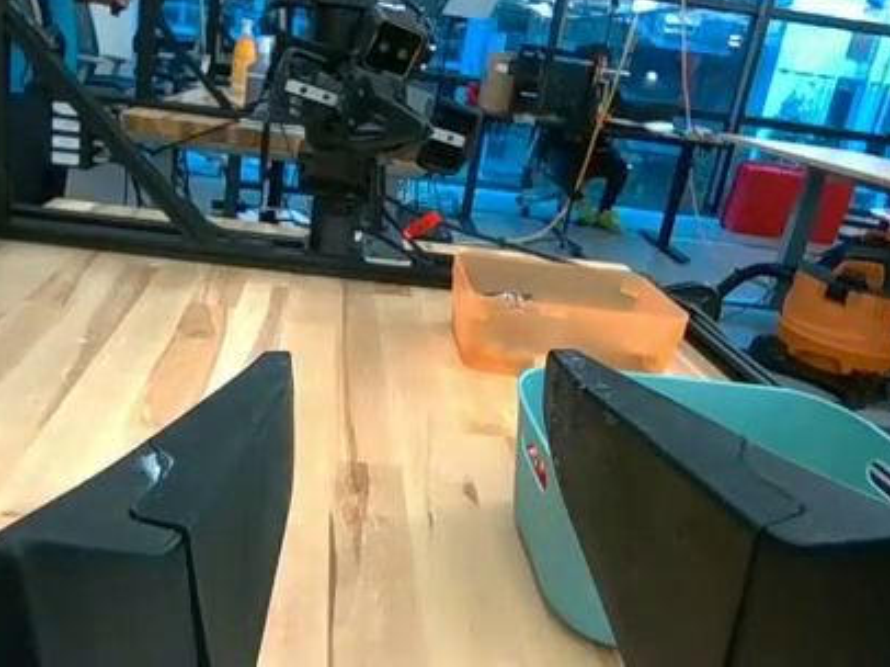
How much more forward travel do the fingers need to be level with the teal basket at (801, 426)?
about 26.6 cm
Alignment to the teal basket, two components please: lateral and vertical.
24.5 cm to the right; 18.2 cm down
